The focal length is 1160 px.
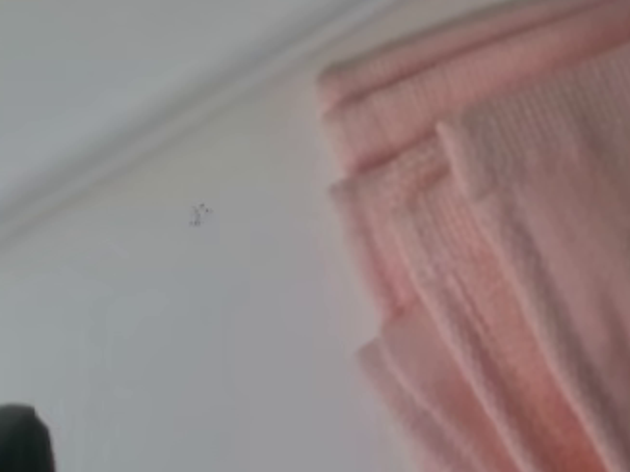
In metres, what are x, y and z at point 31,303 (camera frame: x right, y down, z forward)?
(-0.056, 0.013, 0.239)

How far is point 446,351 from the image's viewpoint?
0.779ft

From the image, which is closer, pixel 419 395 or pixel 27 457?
pixel 27 457

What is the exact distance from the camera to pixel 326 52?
0.730ft

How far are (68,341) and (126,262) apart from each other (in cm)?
2.0

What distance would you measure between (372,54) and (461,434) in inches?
3.14

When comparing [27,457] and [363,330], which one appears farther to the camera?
[363,330]

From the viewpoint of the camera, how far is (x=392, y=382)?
0.240m

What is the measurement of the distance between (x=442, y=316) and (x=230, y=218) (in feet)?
0.154

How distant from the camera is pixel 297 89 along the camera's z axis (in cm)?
22.6

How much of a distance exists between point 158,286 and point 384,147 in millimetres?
54

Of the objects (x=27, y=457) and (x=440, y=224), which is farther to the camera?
(x=440, y=224)

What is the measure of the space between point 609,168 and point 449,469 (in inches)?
2.82

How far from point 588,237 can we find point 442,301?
0.111 ft

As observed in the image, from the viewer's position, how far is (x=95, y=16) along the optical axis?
22.1 cm

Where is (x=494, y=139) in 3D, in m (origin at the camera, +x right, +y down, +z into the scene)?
(0.033, -0.018, 0.215)

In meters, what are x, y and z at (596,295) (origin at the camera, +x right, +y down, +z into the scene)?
(0.054, 0.011, 0.221)

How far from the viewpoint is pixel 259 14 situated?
0.220 metres

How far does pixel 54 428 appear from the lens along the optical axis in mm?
245

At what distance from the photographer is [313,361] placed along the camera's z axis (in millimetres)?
241

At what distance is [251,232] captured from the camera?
0.236 meters
